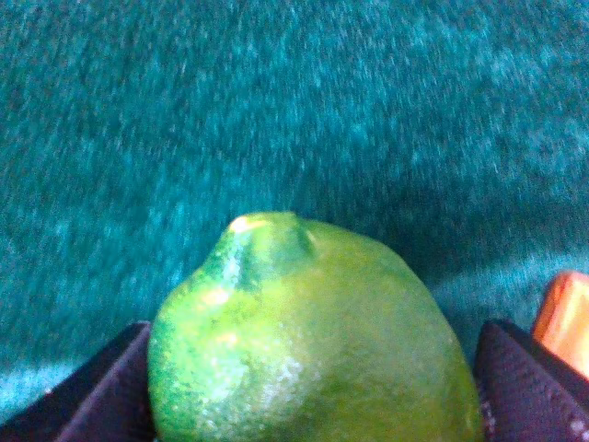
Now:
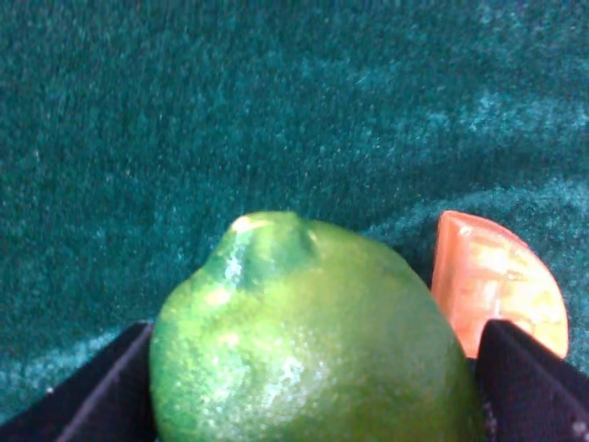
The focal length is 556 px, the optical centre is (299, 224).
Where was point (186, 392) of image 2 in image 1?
moved
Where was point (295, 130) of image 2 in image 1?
[380, 121]
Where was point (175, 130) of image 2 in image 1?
[201, 90]
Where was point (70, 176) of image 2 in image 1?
[27, 134]
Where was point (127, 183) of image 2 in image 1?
[114, 160]
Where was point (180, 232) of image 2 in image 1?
[183, 243]
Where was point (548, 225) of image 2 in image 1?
out of view
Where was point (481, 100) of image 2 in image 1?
out of view
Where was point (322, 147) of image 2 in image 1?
[412, 153]
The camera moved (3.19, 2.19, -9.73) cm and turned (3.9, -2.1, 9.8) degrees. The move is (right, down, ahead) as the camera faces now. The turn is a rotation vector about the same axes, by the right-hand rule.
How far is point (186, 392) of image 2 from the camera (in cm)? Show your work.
Match in image 1: it moved, so can't triangulate
Depth by eye ≈ 9.0 cm
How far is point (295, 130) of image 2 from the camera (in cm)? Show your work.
Match in image 1: (380, 121)
Lens distortion: small
Corrected for the turn = (380, 121) rotated by (-3.9, 2.1, -9.8) degrees = (384, 145)
Disparity in x = 384 − 295 = 89 px
Pixels from centre = 384 − 299 = 85 px
Depth = (focal length × move right − pixels from centre × move ahead) ÷ disparity = (556 × 3.19 − 85 × (-9.73)) ÷ 89 = (1773.64 − (-827.05)) ÷ 89 = 2600.69 ÷ 89 = 29.2 cm
